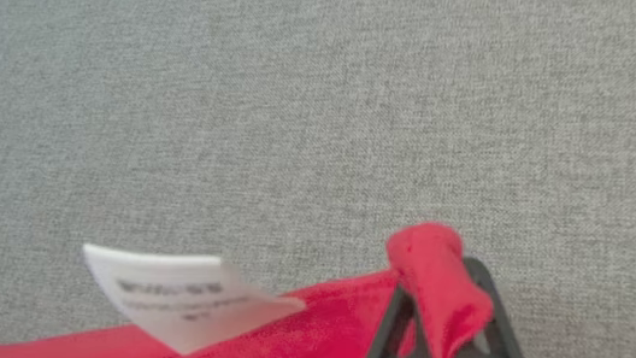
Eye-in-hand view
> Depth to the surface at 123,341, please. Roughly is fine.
0.17 m
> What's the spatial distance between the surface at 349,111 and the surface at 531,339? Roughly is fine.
0.09 m
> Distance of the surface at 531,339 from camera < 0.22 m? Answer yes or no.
Yes
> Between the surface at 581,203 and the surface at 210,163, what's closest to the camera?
The surface at 581,203
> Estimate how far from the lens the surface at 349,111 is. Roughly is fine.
0.20 m
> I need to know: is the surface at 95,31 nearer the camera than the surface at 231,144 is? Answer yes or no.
No
